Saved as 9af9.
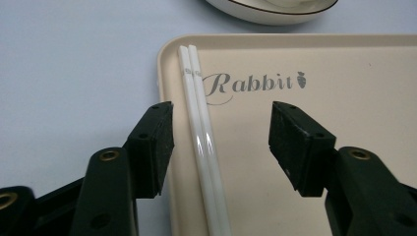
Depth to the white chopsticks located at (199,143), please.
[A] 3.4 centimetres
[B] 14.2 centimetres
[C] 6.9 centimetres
B
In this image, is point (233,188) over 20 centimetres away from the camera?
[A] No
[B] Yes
A
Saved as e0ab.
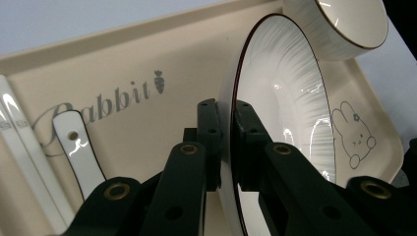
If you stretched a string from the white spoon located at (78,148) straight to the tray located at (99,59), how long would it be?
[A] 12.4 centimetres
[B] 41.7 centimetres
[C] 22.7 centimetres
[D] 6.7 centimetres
D
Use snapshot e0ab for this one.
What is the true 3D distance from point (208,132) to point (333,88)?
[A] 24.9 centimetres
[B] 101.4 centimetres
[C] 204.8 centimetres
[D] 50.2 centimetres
A
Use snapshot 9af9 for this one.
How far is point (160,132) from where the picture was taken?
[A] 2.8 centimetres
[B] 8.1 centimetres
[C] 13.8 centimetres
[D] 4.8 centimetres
B
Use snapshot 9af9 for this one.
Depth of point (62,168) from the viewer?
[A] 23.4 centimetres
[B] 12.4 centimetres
B
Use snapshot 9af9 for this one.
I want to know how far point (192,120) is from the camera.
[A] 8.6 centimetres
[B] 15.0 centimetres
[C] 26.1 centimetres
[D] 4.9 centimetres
B
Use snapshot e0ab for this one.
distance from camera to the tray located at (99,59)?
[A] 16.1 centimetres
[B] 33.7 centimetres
A
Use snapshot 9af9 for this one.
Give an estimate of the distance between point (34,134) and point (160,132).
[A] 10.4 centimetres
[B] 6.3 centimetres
A
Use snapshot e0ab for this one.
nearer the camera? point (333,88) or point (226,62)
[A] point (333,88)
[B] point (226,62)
B
